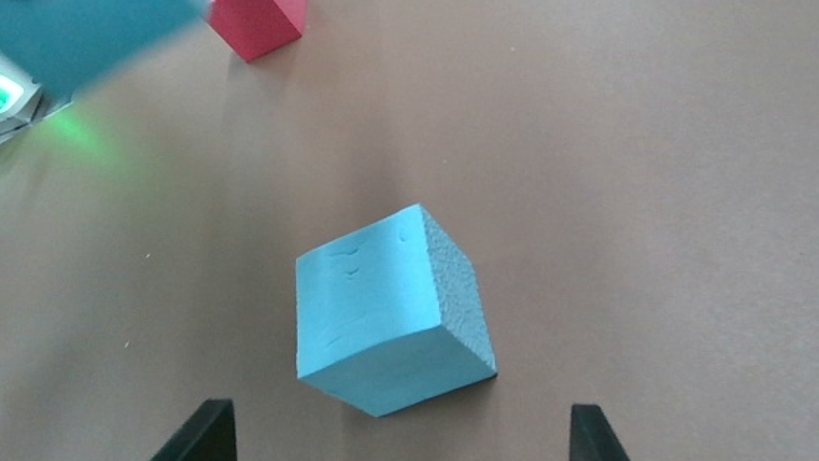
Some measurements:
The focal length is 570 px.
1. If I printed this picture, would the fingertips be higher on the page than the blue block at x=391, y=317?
No.
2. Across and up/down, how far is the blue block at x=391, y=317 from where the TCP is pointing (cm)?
Left 0.9 cm and up 1.3 cm.
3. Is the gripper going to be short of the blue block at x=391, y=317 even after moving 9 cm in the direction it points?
No.
